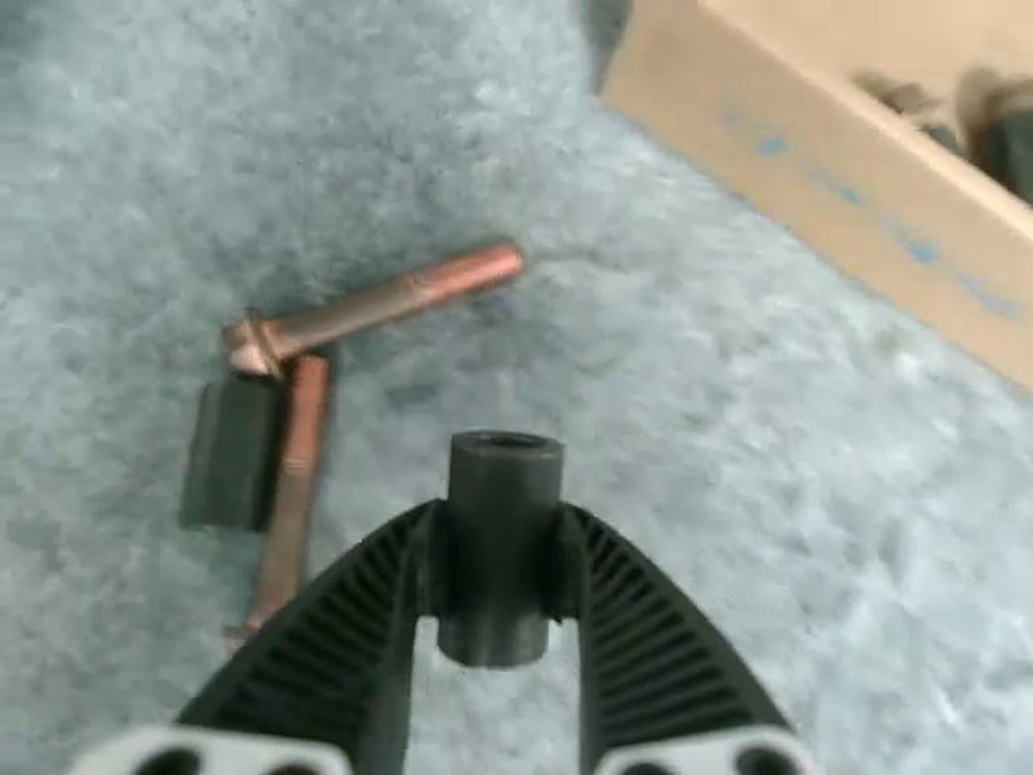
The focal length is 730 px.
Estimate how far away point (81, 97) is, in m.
0.186
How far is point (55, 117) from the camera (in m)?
0.184
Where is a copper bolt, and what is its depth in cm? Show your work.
Location: (260, 343)
Endpoints: (230, 352), (512, 277)
Size in the image = √((512 − 230)² + (352 − 277)²) = 292 px
True size ≈ 7.0 cm
Depth = focal length × true size ÷ size in the image = 730 × 7.0 ÷ 292 = 17.5 cm
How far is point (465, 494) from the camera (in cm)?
11.0
